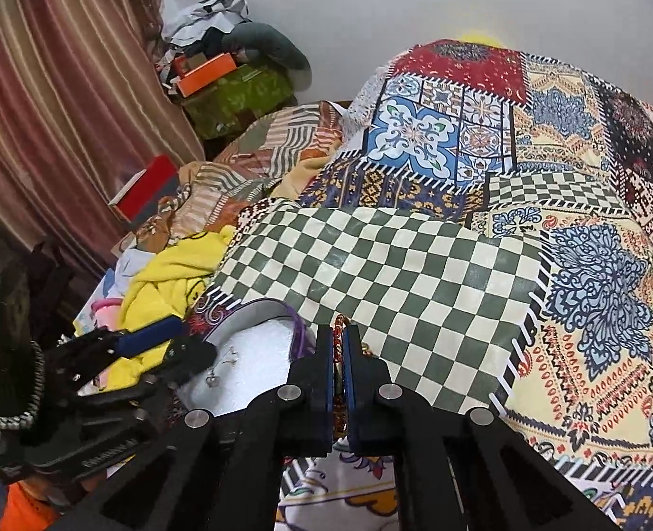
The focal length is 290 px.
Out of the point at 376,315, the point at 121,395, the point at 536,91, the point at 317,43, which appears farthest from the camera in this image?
the point at 317,43

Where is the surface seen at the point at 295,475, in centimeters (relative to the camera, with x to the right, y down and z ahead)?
(-2.0, 12.7, 14.4)

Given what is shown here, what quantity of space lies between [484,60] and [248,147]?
74.1 centimetres

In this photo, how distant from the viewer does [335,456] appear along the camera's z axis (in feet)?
0.492

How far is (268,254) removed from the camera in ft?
0.783

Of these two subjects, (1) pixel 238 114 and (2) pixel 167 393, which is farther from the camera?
(1) pixel 238 114

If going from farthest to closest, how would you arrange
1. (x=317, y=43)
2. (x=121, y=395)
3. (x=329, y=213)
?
(x=317, y=43)
(x=329, y=213)
(x=121, y=395)

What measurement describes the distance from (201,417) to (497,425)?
0.254ft

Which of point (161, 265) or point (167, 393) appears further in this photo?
point (161, 265)

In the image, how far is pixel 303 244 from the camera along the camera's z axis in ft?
0.755

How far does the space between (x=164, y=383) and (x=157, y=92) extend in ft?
5.570

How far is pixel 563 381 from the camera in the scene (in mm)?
109

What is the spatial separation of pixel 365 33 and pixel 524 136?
109.5 centimetres

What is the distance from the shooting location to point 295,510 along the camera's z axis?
0.126m

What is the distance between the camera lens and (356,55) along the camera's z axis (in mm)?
1121

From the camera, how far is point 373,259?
0.207m

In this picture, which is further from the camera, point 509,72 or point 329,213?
point 509,72

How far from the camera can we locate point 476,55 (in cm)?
37.6

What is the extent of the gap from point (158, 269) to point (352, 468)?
13.92 inches

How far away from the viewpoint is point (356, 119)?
0.415 m

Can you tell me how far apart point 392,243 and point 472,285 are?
6.7cm

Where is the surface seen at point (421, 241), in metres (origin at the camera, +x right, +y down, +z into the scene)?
(0.064, -0.016, 0.189)

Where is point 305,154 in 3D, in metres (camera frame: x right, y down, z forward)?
(-0.058, -0.296, 0.745)
